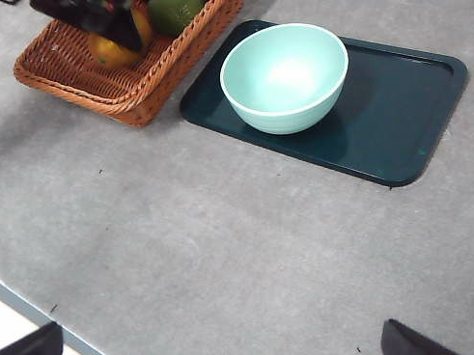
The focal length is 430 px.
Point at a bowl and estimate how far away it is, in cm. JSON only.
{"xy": [284, 77], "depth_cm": 46.7}
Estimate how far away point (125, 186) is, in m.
0.46
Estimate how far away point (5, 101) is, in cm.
57.8
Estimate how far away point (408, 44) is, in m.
0.47
